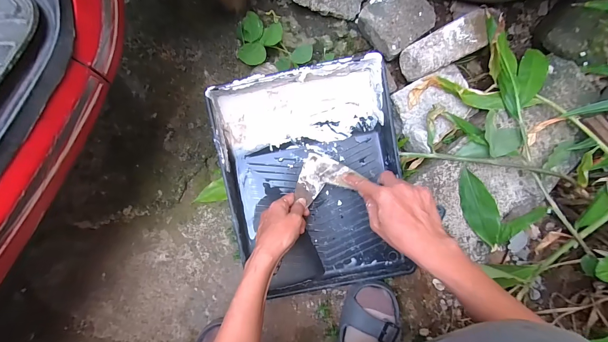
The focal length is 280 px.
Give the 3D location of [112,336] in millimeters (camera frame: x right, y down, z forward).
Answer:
(-322, 277, 474)

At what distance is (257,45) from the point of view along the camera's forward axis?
0.492 m

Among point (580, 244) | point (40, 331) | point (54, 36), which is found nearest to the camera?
point (54, 36)

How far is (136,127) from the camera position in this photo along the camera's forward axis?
48.7cm

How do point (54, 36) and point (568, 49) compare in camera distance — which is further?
point (568, 49)

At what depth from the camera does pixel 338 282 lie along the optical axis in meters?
0.468

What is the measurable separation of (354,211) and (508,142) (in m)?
0.283

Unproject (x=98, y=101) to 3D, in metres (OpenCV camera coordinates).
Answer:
(-0.189, -0.064, 0.260)

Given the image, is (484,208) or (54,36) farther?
(484,208)

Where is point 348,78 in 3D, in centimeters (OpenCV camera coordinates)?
(7.9, -16.2, 49.7)

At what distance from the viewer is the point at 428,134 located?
466mm

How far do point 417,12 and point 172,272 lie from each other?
641mm

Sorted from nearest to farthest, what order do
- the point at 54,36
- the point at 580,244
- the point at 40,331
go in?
the point at 54,36 < the point at 580,244 < the point at 40,331

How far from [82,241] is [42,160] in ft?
1.096

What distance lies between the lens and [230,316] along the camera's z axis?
0.310 metres

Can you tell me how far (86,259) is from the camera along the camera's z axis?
48.1 cm

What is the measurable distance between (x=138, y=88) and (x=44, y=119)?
313 mm

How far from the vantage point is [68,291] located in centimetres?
47.5

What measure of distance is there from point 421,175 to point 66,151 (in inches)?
17.76

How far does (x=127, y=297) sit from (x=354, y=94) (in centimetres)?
52.7

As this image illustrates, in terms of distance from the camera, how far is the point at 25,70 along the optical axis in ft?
0.654

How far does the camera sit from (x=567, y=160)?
1.591ft

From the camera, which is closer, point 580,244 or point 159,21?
point 580,244
